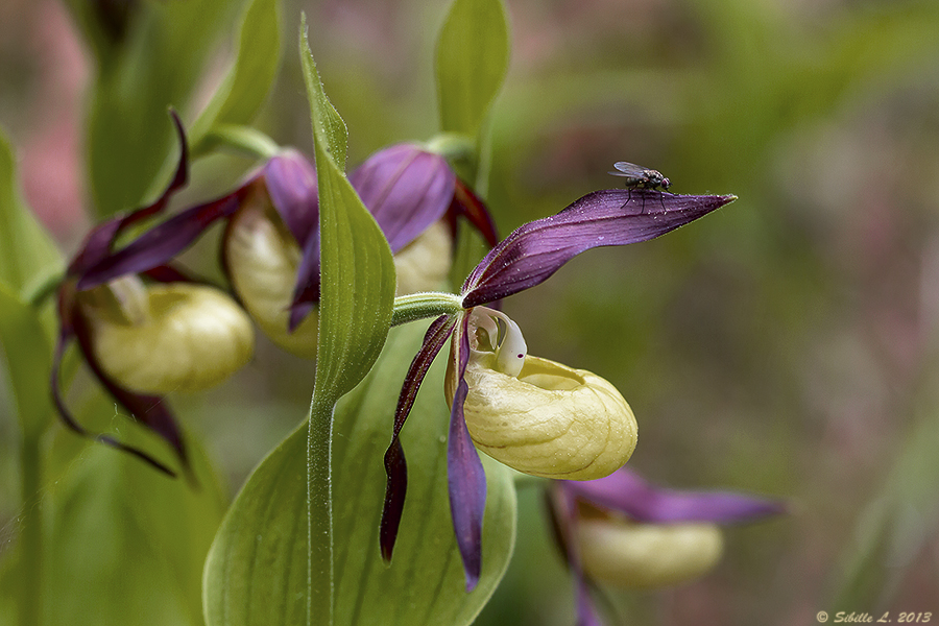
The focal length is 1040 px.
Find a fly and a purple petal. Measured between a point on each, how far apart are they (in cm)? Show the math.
Fly: at (640, 178), depth ≈ 17.9 cm
Purple petal: at (465, 474), depth ≈ 17.6 cm
Gap in the image plane ≈ 5.9 cm
Depth gap = 17.9 − 17.6 = 0.3 cm
Straight-line distance = √(gap in the image plane² + depth gap²) = √(5.9² + 0.3²) = 5.9 cm
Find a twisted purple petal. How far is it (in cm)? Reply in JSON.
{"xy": [580, 237], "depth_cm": 17.3}
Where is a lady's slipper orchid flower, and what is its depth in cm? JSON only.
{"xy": [539, 389], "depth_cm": 18.3}
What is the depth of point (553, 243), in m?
0.174
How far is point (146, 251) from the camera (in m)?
0.231
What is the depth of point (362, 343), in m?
0.165
